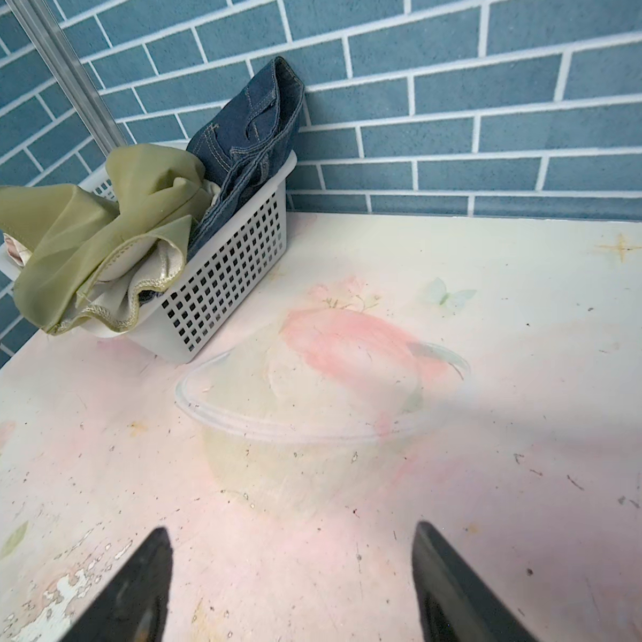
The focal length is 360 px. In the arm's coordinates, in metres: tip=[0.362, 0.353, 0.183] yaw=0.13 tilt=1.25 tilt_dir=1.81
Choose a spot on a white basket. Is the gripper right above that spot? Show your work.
White basket: at (236, 272)
Where the gripper would land: (372, 632)
Gap right in the picture ≈ -0.086 m
Gap up in the picture ≈ 0.283 m
Picture right, in the arm's axes = (cos(yaw), sin(yaw)) = (cos(0.13), sin(0.13)) = (0.992, 0.130)
Picture up, in the arm's axes = (-sin(yaw), cos(yaw)) = (-0.130, 0.992)
Move = gap right · picture right + gap up · picture up = -0.086 · (0.992, 0.130) + 0.283 · (-0.130, 0.992) = (-0.122, 0.270) m
Target = tip + move = (0.362, 0.353) + (-0.122, 0.270) = (0.240, 0.623) m
Distance to move = √((-0.122)² + 0.270²) = 0.296 m
Lined up (within 0.02 m)? 0.296 ≥ 0.02, so no
